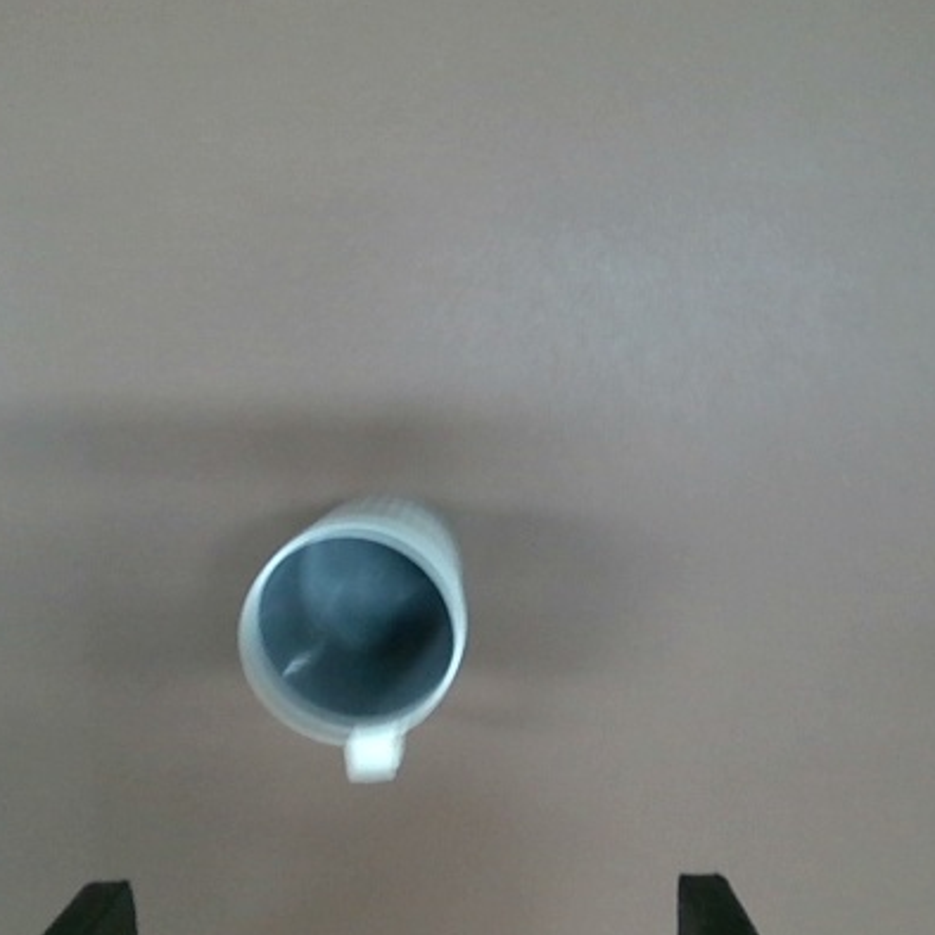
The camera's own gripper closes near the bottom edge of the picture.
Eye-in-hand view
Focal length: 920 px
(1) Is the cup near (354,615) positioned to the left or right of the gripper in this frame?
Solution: left
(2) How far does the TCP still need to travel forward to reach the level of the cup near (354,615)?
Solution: ~26.5 centimetres
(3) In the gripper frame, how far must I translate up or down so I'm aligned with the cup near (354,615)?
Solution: 0.3 centimetres up
